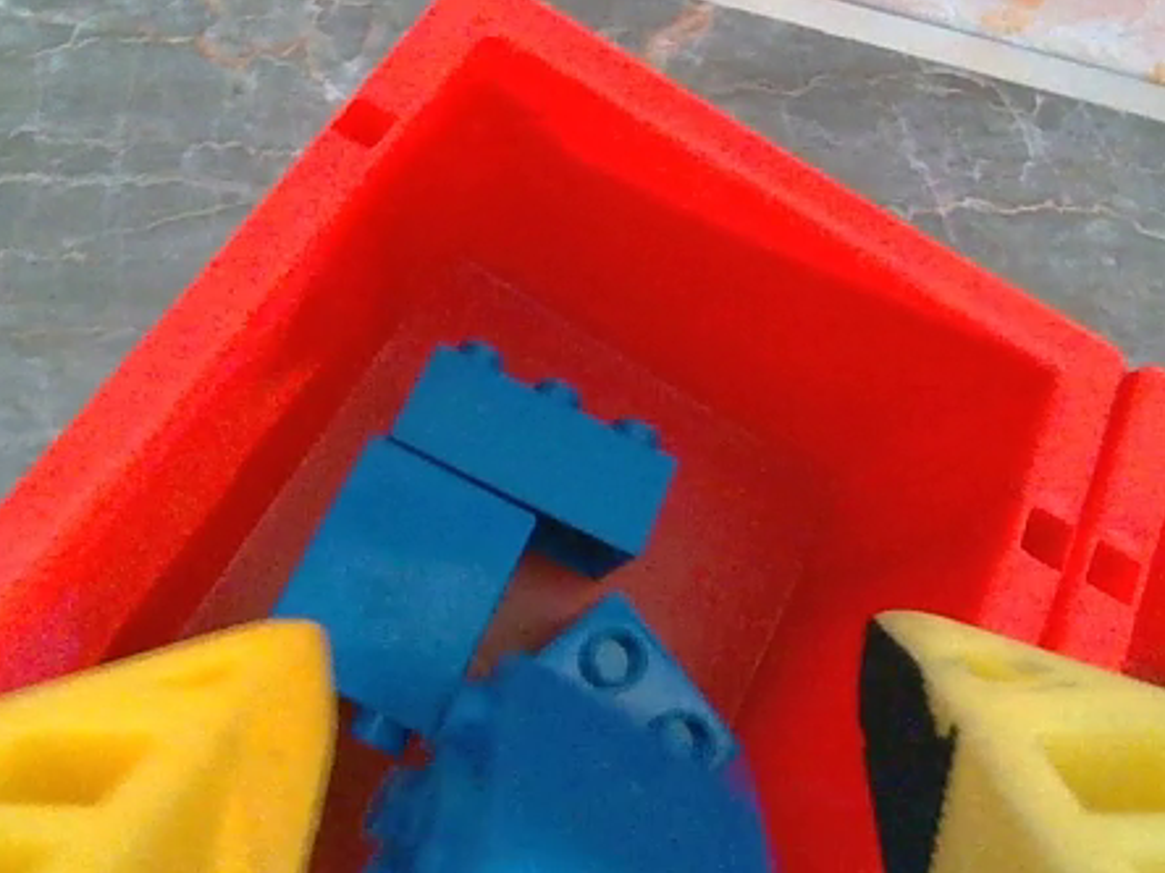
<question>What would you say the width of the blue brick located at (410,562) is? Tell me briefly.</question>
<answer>3.0 cm, roughly.</answer>
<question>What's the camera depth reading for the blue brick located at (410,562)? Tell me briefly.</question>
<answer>Close to 16.7 cm.</answer>
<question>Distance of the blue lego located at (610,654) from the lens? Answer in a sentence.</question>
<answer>The depth is 16.3 cm.</answer>
